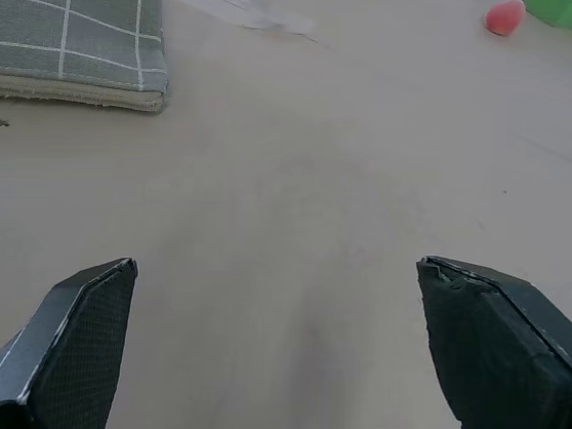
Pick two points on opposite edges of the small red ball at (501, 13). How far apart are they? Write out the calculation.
Physical size ≈ 3.1 cm
Edge pixels: (493, 7), (518, 25)
Apparent size = sqrt((518 - 493)^2 + (25 - 7)^2) = 31 px
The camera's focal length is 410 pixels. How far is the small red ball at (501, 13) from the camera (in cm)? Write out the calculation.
Distance = focal length * physical size / apparent size = 410 * 3.1 / 31 = 41.0 cm
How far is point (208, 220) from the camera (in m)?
0.179
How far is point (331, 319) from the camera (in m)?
0.157
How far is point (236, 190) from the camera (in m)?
0.195
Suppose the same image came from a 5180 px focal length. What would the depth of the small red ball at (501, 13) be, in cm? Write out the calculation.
Distance = focal length * physical size / apparent size = 5180 * 3.1 / 31 = 518.0 cm
